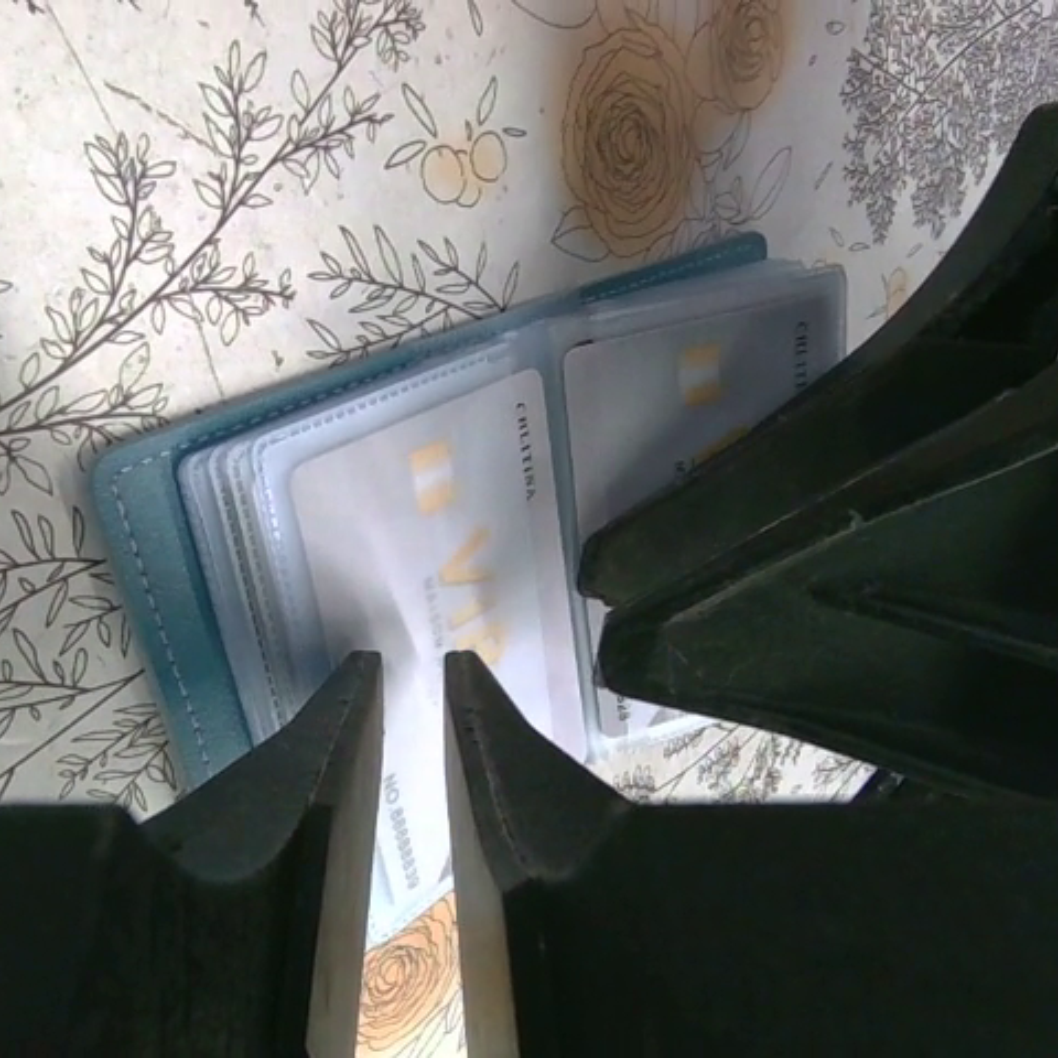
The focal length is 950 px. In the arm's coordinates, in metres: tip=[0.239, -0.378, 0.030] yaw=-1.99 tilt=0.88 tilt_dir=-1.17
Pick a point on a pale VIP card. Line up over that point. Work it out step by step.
Pale VIP card: at (424, 505)
Going straight down, the gripper lands at: (381, 643)
Gap right in the image ≈ 0.009 m
Gap up in the image ≈ 0.022 m
Image right, in the arm's axes = (cos(yaw), sin(yaw)) = (cos(-1.99), sin(-1.99)) = (-0.407, -0.913)
Image up, in the arm's axes = (-sin(yaw), cos(yaw)) = (0.913, -0.407)
Move = gap right × image right + gap up × image up = 0.009 × (-0.407, -0.913) + 0.022 × (0.913, -0.407) = (0.016, -0.017) m
Goal = tip + move = (0.239, -0.378) + (0.016, -0.017) = (0.255, -0.395) m
Length of the move = √(0.016² + (-0.017)²) = 0.023 m
Already lined up (within 0.02 m)? 0.023 ≥ 0.02, so no
